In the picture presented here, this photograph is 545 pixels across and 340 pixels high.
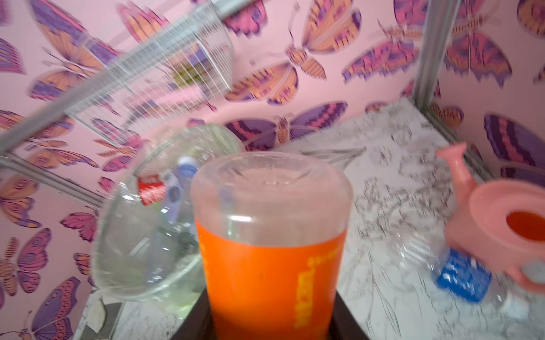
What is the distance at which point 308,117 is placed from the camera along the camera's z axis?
589 millimetres

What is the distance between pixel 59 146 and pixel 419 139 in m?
1.029

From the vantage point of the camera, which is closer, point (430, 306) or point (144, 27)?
point (430, 306)

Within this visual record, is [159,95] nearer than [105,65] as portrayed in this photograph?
Yes

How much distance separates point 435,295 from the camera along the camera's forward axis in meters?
0.324

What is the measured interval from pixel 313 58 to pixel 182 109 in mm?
329

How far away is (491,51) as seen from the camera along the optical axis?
345mm

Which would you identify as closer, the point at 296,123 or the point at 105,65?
the point at 105,65

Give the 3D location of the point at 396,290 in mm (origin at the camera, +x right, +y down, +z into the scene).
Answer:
(233, 209, 346)

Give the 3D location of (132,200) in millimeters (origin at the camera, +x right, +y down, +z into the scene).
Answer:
(-253, 60, 359)

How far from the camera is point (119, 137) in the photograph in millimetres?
590

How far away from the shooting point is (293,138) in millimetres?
646

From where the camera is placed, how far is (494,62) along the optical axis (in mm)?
346

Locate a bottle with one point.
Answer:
(271, 265)

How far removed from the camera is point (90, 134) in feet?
1.880

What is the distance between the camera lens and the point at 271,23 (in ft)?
1.340

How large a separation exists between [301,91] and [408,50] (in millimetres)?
269

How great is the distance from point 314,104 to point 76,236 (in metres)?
0.946
